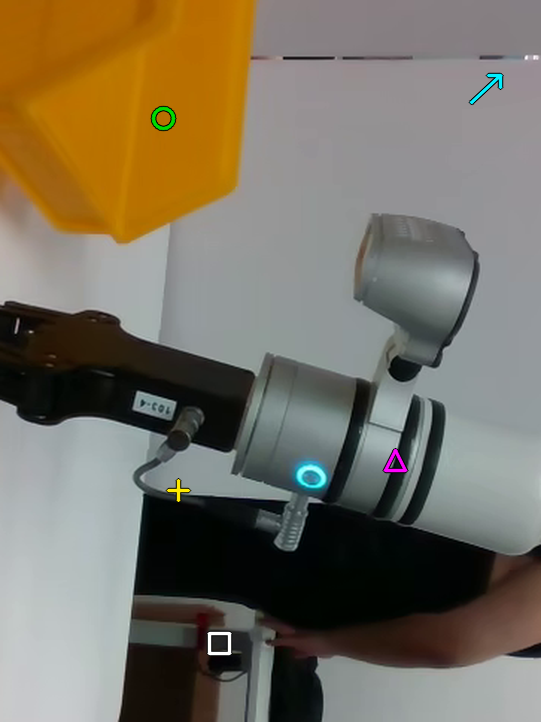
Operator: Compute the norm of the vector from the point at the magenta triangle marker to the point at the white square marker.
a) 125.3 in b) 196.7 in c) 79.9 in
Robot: c) 79.9 in
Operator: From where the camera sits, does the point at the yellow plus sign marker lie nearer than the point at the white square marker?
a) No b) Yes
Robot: b) Yes
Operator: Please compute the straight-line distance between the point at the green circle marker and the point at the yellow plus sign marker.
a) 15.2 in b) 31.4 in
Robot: a) 15.2 in
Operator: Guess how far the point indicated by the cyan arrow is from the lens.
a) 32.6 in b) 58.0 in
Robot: a) 32.6 in
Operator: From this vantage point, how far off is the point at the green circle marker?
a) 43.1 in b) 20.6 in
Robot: b) 20.6 in
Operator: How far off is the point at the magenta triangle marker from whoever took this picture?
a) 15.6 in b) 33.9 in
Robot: a) 15.6 in
